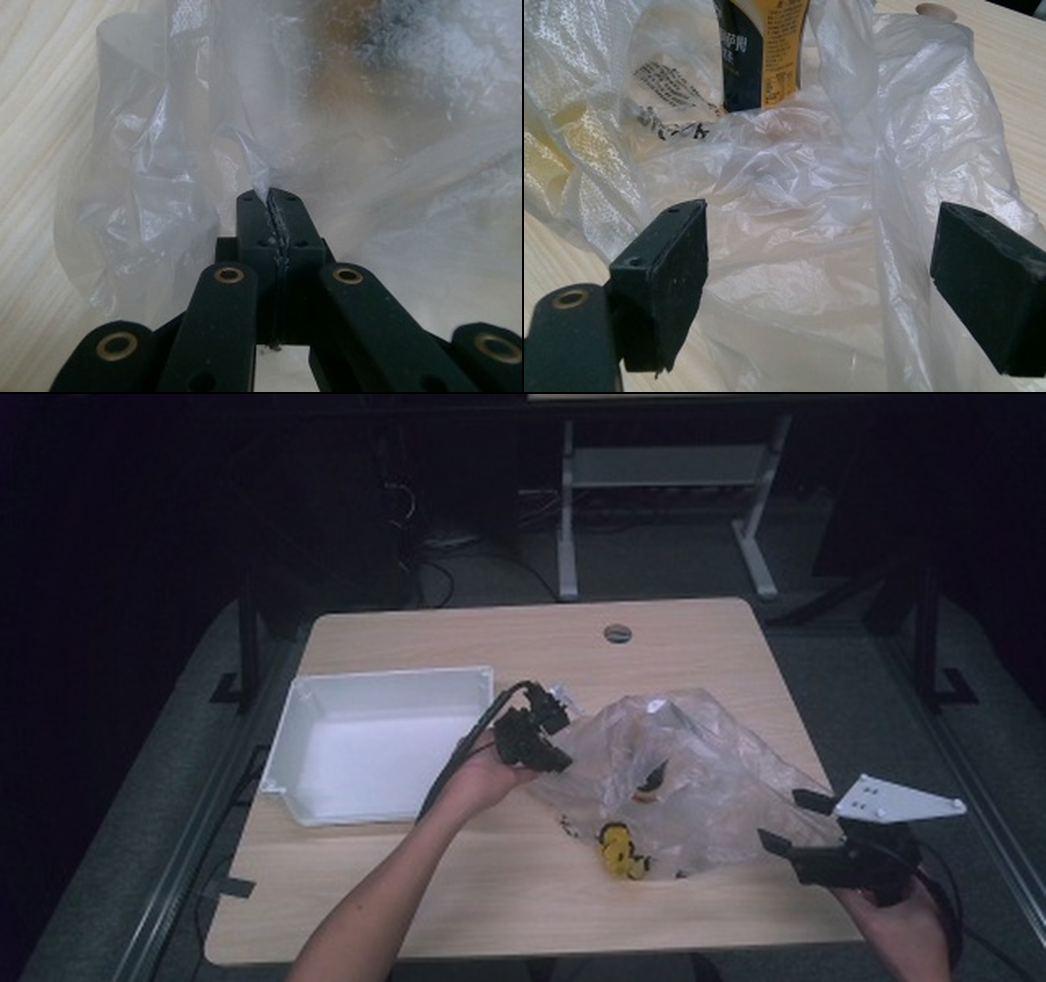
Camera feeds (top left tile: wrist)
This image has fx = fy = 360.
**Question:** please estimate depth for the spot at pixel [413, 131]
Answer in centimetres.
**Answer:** 18.7

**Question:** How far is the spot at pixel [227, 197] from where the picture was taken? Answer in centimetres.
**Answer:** 16.7

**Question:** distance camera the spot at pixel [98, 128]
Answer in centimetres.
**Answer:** 17.0

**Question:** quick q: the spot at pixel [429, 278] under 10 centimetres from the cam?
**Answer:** no

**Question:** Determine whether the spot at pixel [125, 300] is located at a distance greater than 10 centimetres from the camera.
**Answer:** yes

